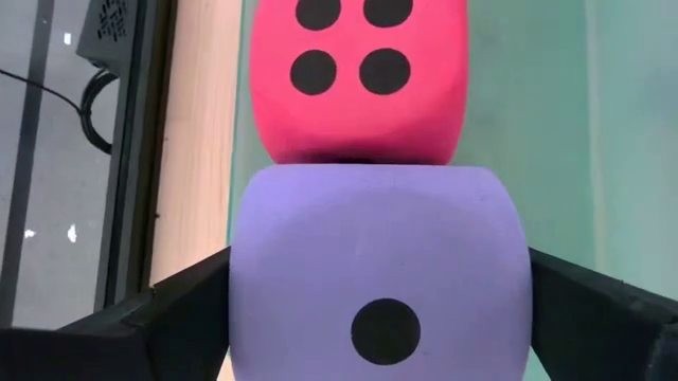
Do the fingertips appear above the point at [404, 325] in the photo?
Yes.

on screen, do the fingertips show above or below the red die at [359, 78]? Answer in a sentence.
In the shot, the fingertips are below the red die at [359, 78].

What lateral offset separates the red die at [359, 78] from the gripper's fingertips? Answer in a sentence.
Lining my fingers up with the red die at [359, 78] takes a sideways move of 0.005 m to the left.

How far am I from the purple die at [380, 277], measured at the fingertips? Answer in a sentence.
The gap from the gripper tips to the purple die at [380, 277] is around 0.034 m.

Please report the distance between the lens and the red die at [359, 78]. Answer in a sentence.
The estimated depth of the red die at [359, 78] from the camera is 0.108 m.

